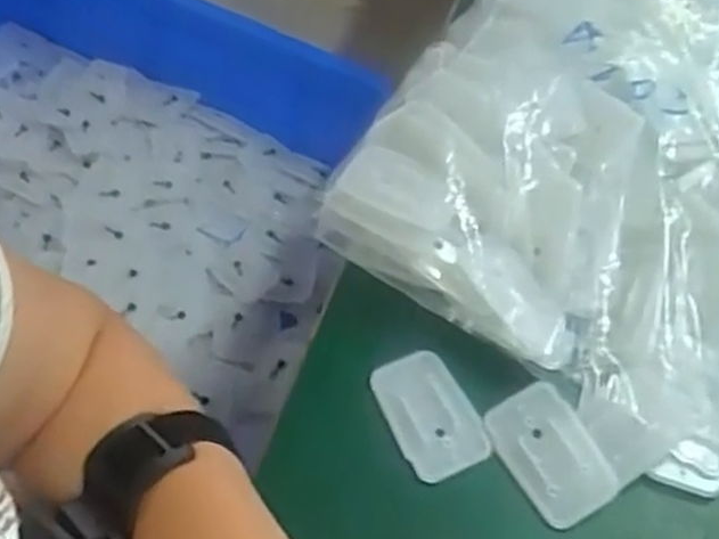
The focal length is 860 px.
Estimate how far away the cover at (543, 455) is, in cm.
45.4
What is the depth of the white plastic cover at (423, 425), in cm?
47.0
